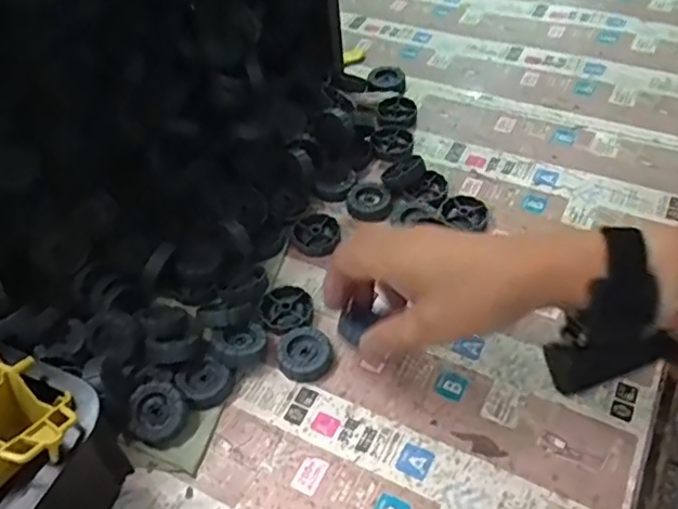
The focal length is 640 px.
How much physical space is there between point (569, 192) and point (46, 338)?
1.382 feet

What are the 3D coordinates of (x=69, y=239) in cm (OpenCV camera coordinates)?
(-20.0, -1.1, 47.9)

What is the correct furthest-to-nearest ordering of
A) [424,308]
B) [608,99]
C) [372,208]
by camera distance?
[608,99]
[372,208]
[424,308]

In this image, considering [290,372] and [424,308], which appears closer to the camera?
[424,308]

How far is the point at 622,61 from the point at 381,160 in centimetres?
26.0

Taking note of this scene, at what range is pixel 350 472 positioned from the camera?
40.4 cm

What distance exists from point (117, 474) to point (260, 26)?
1.232 feet

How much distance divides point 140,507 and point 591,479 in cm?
27.7

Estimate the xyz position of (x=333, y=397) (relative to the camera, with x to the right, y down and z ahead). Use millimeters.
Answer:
(-4, 98, 440)

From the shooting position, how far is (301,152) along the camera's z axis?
0.555 meters

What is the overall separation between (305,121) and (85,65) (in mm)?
187

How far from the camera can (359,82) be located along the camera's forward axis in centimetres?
65.3

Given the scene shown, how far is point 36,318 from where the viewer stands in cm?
45.5

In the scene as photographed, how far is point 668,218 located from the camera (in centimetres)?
50.8

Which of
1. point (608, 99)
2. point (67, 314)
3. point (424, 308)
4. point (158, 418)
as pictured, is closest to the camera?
point (424, 308)

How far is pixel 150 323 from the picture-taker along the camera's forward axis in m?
0.453

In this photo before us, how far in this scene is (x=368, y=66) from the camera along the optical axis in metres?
0.689

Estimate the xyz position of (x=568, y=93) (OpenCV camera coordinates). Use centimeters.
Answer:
(22.1, -15.5, 62.1)

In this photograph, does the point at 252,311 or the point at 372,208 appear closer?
the point at 252,311

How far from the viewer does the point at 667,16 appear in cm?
64.0

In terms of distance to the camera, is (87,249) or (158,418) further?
(87,249)

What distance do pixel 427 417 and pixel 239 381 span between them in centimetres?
13.2

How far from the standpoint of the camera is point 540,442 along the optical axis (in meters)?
0.406
